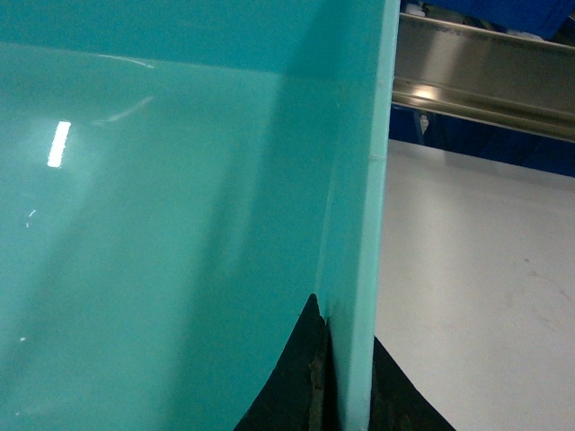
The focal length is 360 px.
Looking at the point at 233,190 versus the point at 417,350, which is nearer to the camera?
the point at 233,190

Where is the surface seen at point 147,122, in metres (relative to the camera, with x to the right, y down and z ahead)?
(-0.078, -0.053, 0.191)

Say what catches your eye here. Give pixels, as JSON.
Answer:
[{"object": "steel rail", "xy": [485, 80]}]

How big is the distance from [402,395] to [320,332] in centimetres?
2.1

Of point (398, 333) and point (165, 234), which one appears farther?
point (398, 333)

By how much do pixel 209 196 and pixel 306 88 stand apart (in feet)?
0.259

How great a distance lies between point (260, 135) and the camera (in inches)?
7.42

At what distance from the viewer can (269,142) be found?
18.7 cm

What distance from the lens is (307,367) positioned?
7.1 centimetres

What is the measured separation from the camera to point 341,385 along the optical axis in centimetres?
6.6

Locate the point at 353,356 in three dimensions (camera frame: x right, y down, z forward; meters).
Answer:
(0.011, 0.024, 0.064)

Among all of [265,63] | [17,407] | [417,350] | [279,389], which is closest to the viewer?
[279,389]

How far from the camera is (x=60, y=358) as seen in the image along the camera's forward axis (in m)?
0.156

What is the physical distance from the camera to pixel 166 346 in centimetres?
15.8

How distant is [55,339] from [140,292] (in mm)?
41

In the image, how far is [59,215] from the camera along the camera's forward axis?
0.579 ft

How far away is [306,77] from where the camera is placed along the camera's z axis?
19.7cm

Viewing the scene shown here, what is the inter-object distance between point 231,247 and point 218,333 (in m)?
0.040
